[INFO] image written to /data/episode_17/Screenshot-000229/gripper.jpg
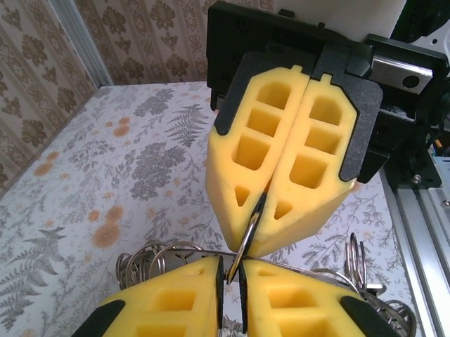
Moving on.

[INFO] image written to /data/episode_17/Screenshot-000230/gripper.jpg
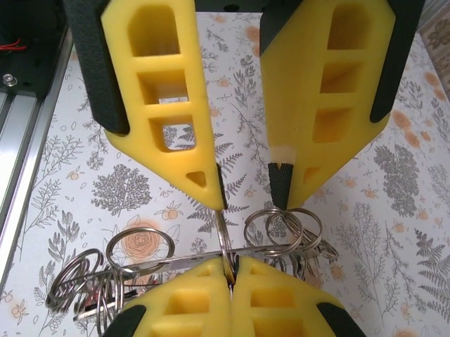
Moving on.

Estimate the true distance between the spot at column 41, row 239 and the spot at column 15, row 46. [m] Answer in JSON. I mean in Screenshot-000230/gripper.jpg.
{"result_m": 0.235}
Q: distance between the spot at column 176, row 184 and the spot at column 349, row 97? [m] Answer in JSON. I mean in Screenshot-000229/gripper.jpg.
{"result_m": 0.426}
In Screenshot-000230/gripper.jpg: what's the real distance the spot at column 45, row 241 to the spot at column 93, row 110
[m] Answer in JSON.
{"result_m": 0.261}
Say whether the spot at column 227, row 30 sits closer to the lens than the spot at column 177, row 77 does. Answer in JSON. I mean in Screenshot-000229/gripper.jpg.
{"result": true}
